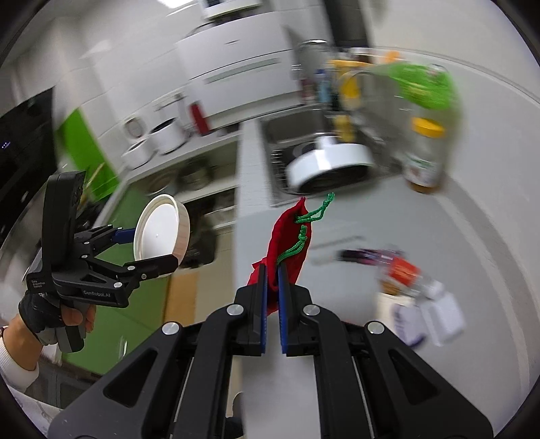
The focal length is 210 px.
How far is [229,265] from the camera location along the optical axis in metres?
1.479

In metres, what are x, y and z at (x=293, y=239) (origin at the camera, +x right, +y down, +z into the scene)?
(0.017, 0.016, 0.151)

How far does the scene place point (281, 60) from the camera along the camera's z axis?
83.5 centimetres

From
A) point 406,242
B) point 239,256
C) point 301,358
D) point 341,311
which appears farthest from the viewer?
point 239,256

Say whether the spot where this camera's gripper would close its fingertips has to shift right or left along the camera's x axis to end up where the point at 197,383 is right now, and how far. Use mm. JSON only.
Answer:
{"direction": "left", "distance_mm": 20}

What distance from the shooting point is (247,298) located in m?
0.089

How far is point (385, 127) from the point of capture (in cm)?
60.5

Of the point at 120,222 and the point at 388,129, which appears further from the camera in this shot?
the point at 120,222

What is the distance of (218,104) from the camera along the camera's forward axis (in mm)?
982

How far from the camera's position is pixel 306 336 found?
67 mm

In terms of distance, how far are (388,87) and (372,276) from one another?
0.576 m

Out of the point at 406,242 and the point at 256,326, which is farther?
the point at 406,242

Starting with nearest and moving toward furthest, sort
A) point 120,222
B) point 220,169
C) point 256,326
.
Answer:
point 256,326, point 120,222, point 220,169

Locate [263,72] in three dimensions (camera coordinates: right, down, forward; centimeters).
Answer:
(-3.1, -75.0, 87.9)

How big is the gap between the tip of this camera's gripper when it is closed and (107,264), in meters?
0.146

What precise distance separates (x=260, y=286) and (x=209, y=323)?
3.6cm

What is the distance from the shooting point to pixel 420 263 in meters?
0.310

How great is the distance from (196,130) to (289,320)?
1572mm

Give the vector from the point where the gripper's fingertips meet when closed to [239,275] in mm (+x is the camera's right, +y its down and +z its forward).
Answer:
(-62, 79, 276)

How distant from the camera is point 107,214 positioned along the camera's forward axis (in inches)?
37.67

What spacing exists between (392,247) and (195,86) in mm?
1117

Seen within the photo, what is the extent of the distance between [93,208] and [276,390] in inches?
60.28

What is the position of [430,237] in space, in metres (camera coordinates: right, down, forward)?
(0.332, 0.040, 0.335)

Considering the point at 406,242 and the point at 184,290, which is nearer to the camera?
the point at 406,242

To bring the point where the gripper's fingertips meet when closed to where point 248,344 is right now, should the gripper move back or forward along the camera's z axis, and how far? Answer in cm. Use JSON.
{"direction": "back", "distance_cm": 6.6}

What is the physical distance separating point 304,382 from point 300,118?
3.696ft

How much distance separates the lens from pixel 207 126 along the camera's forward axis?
4.039 ft
